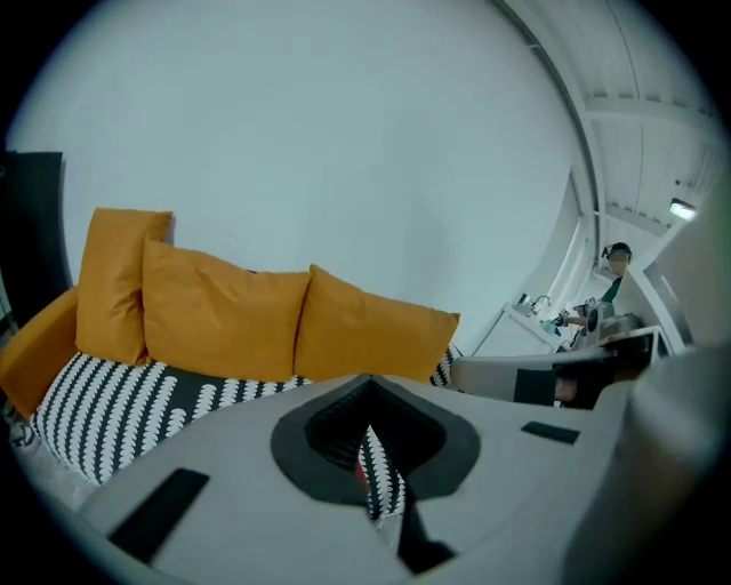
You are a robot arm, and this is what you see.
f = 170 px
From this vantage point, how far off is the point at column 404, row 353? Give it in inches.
~20.1 in
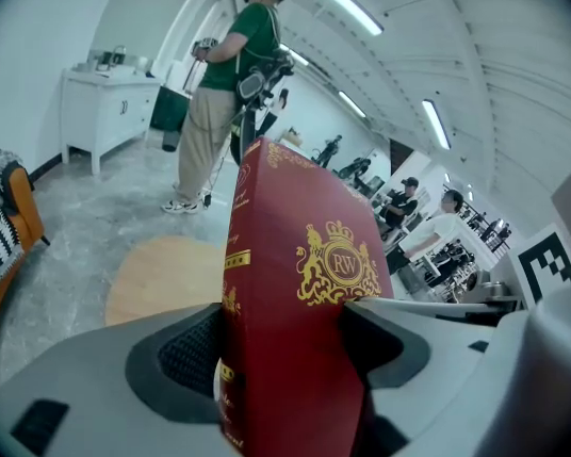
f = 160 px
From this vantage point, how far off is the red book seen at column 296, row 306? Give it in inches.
~3.5 in
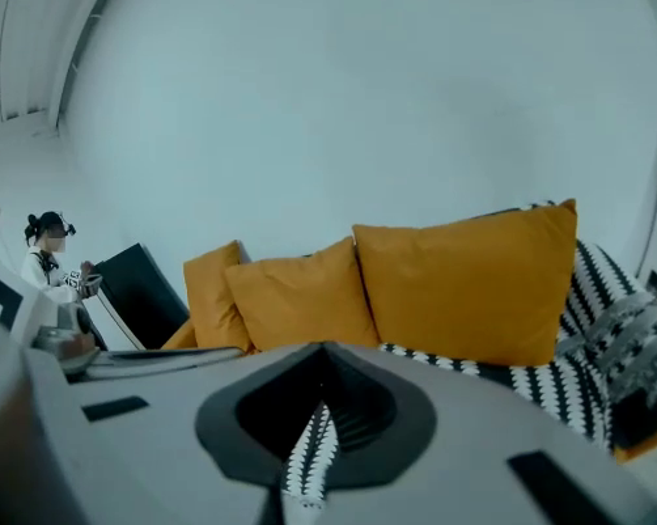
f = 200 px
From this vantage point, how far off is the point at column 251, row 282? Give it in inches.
~25.2 in
